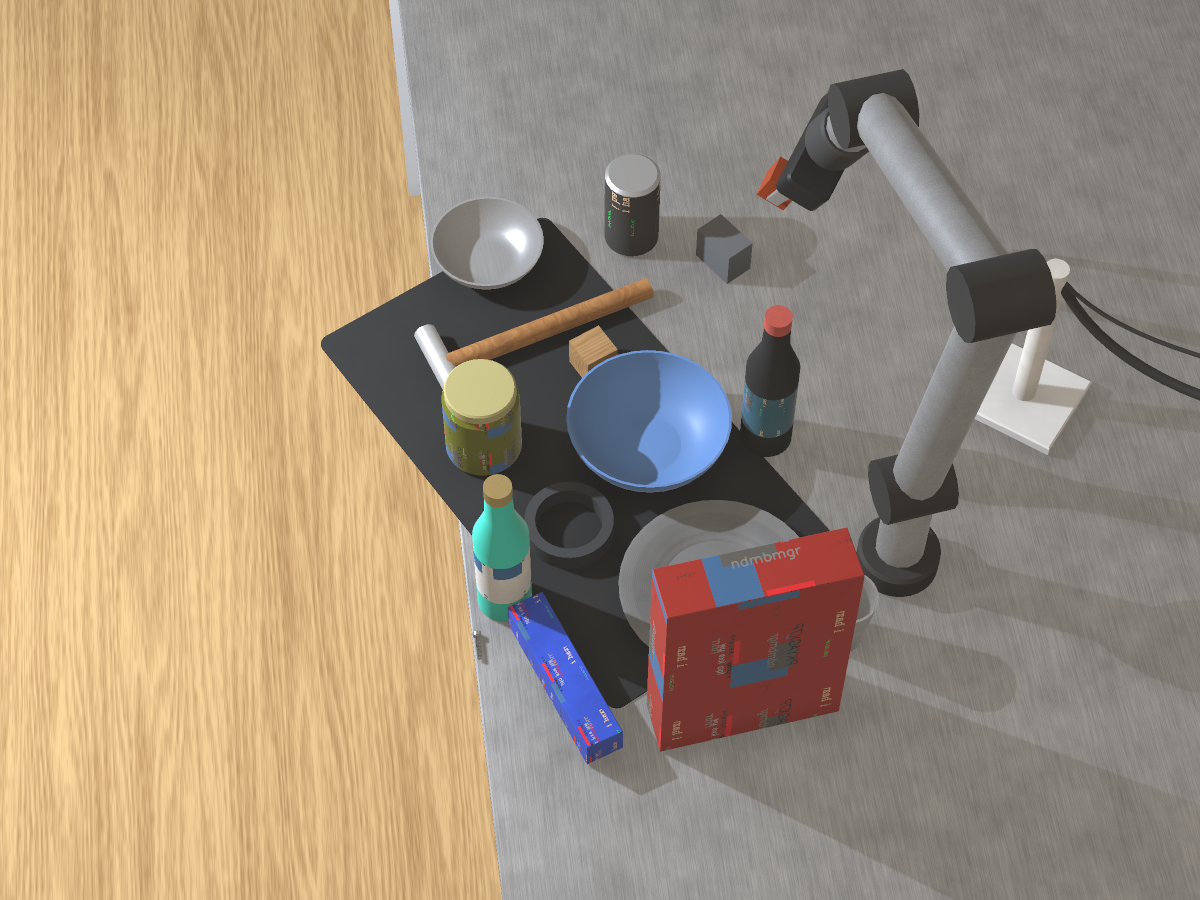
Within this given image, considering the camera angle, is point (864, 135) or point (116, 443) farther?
point (116, 443)

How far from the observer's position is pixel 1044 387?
8.944 feet

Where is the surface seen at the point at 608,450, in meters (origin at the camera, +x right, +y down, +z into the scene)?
(0.010, 0.001, 2.686)

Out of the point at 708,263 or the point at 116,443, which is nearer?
the point at 708,263

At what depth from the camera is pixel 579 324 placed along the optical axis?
109.33 inches

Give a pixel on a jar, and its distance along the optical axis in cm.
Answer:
(481, 417), 257.5 cm

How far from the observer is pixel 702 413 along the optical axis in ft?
8.84

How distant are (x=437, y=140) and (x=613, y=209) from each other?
297mm

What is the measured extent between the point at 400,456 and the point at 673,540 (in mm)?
1145

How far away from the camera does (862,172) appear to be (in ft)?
9.59

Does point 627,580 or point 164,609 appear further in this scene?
point 164,609

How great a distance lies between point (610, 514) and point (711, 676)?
312 mm

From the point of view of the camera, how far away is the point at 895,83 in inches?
95.00

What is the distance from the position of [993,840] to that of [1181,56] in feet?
3.77

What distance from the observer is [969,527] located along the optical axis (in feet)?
8.66

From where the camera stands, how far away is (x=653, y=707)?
2.46 meters

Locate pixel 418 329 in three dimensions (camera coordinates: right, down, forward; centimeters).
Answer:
(-21.4, -14.2, 275.6)

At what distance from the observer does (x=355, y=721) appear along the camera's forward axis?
3431 millimetres
